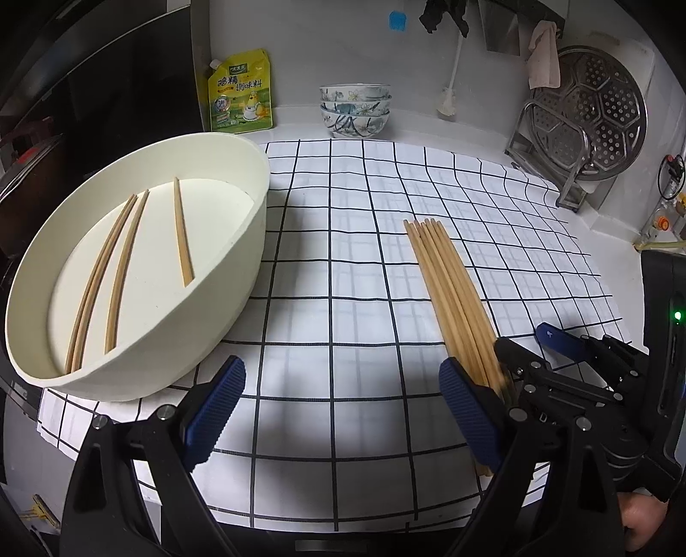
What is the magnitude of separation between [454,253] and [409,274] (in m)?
0.059

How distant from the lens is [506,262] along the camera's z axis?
0.247 metres

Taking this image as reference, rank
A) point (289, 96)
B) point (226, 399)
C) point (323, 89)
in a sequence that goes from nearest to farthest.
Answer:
point (226, 399)
point (323, 89)
point (289, 96)

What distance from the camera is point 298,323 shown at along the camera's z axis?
0.614 feet

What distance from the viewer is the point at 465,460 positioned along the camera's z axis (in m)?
0.131

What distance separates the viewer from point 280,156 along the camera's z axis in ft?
1.090

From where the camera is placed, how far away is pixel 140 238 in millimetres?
200

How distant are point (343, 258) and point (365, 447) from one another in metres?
0.153

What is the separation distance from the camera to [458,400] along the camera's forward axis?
89mm

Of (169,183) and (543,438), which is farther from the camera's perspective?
(169,183)

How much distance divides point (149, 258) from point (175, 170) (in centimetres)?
13.8

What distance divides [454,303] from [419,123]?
0.445 metres

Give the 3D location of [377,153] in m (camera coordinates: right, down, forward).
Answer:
(0.051, -0.195, 0.344)

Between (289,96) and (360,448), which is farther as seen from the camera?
(289,96)

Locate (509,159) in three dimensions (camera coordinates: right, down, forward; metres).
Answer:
(0.386, -0.297, 0.467)

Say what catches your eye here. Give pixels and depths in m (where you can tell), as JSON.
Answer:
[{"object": "cream basin", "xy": [239, 265], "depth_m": 0.139}, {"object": "rack", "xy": [592, 124]}, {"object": "yellow seasoning pouch", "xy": [239, 98], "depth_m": 0.378}]

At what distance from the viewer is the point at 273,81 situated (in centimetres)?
38.1

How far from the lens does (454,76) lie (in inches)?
14.44
